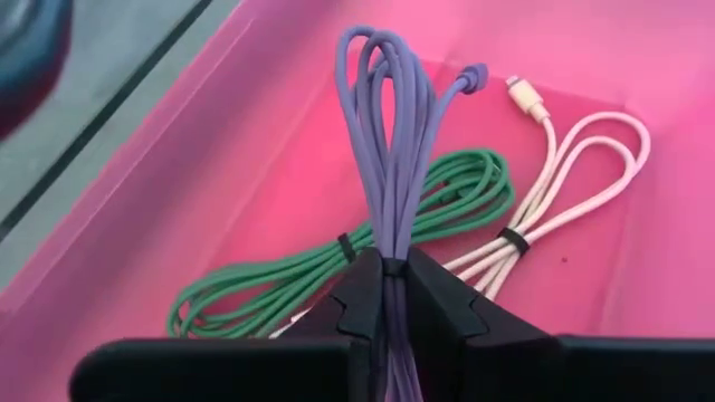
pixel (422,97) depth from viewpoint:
11.8 cm
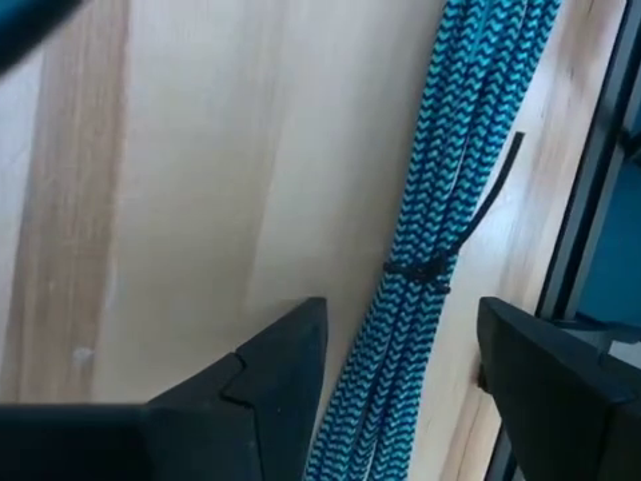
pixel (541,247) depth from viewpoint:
11.9 cm
